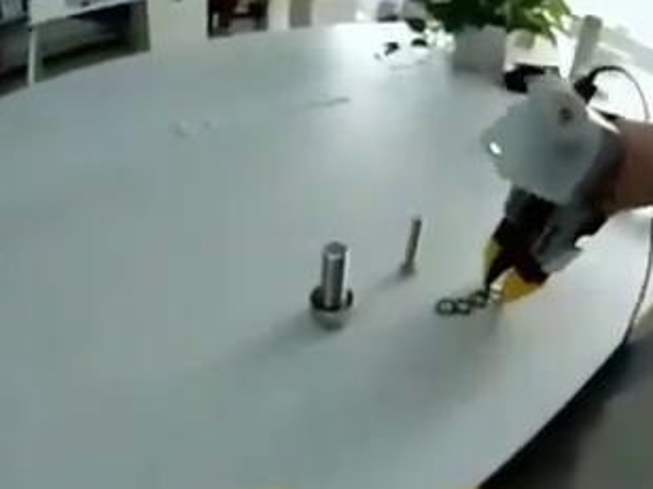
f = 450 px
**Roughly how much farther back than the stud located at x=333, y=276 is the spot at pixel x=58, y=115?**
approx. 395 mm

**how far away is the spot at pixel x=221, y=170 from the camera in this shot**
approx. 537 mm

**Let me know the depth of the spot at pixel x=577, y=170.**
approx. 250 mm

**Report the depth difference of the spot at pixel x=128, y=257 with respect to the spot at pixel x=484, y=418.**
approx. 122 mm

